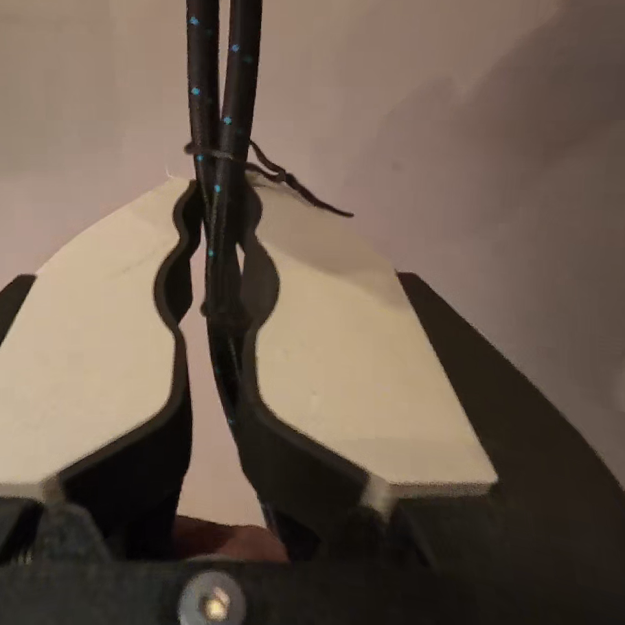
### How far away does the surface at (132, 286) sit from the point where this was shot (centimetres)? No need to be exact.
Its depth is about 9 centimetres.

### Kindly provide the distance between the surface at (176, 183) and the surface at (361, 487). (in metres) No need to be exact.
0.07 metres or so.

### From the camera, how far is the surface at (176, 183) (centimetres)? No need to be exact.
It's 11 centimetres away.

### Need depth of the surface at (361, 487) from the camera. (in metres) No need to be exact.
Its depth is about 0.07 metres.

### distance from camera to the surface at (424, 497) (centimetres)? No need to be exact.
7 centimetres.

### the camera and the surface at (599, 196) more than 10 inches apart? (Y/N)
N.

